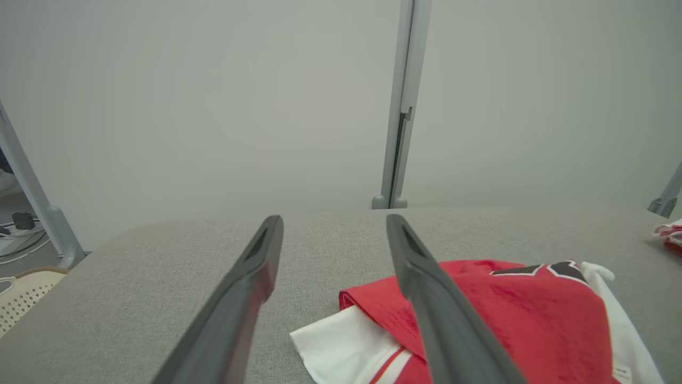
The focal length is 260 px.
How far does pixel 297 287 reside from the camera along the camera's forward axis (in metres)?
0.301

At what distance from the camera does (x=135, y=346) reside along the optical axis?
236 mm

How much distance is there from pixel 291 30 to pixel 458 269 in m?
0.606

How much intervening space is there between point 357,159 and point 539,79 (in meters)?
0.526

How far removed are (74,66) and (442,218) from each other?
879 millimetres

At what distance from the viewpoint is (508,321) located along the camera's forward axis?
0.198 meters

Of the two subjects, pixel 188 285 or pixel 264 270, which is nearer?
pixel 264 270

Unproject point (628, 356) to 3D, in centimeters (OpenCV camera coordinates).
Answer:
(24.2, 12.8, 20.4)

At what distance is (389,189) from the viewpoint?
0.819 meters

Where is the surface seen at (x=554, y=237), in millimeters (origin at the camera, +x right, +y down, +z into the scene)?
(336, 52, 404)

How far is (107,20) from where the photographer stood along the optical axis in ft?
1.762

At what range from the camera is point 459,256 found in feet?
1.158

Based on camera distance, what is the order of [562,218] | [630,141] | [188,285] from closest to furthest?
[188,285] < [562,218] < [630,141]

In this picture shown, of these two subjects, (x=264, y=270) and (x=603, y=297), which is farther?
(x=603, y=297)

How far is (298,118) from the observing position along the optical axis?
0.685 meters

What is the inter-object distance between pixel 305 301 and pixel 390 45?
2.016 feet

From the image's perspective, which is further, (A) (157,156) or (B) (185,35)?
(A) (157,156)

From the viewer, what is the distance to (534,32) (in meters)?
0.617

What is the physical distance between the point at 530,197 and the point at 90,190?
134.6cm

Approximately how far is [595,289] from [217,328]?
338mm

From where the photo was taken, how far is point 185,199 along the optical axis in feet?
2.505

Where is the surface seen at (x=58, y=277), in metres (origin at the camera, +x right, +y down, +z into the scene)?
(-0.714, 0.186, 0.621)

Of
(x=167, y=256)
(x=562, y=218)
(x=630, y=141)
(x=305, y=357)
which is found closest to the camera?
(x=305, y=357)
